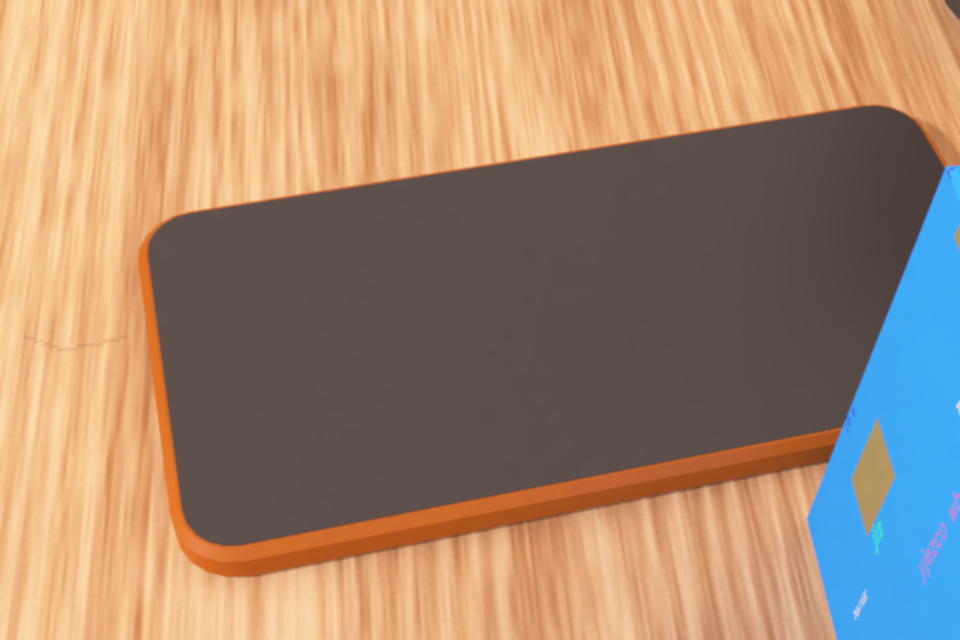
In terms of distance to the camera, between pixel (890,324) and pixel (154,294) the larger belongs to pixel (154,294).
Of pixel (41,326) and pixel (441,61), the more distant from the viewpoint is pixel (441,61).
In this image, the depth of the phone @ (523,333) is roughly 25.6cm.
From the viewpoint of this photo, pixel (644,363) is 25.3cm away.
